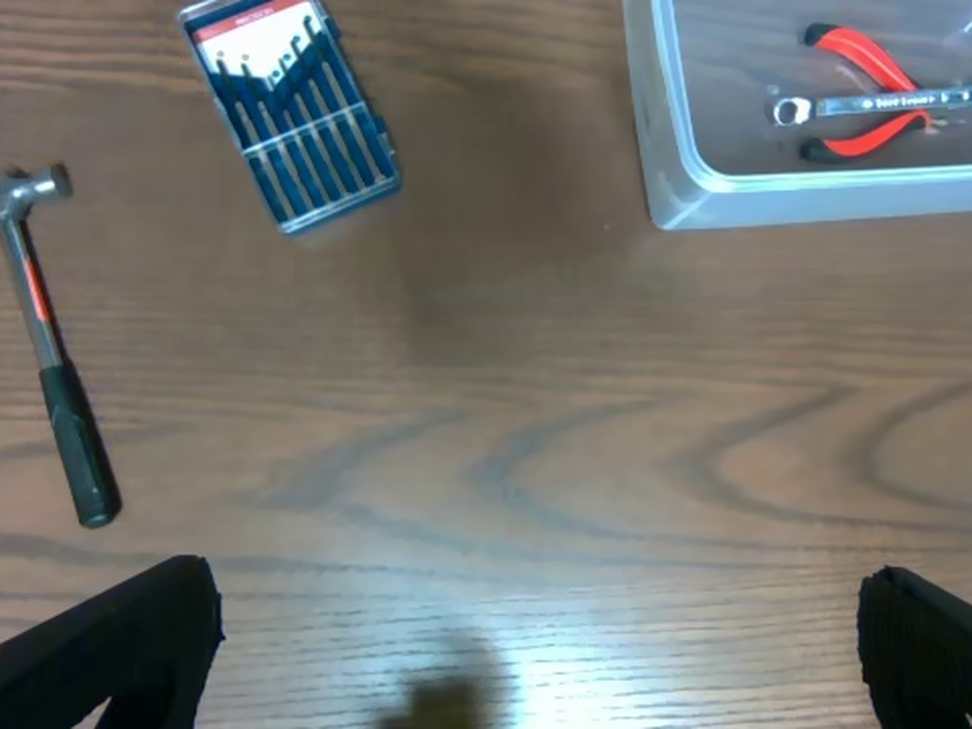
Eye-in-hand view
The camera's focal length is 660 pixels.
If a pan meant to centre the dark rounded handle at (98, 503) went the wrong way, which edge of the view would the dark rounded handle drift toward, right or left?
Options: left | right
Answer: left
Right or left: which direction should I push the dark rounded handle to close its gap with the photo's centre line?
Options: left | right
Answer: right
